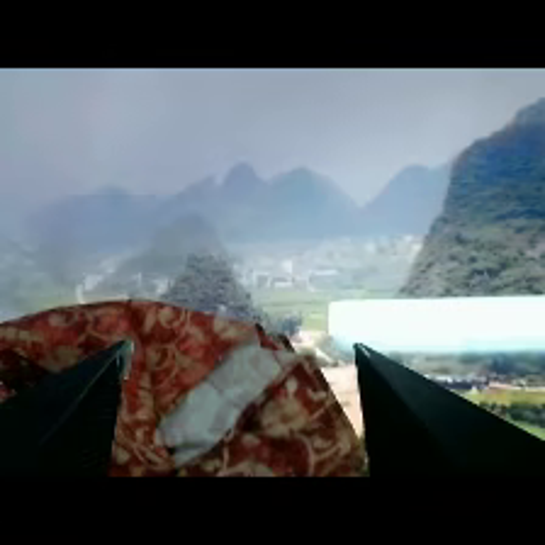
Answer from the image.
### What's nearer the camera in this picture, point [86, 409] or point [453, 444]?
point [453, 444]

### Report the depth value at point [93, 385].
approx. 13.4 cm

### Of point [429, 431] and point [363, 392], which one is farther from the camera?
point [363, 392]

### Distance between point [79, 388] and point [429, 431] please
approx. 7.8 cm

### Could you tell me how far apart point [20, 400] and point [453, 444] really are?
approx. 8.9 cm

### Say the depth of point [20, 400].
approx. 12.2 cm

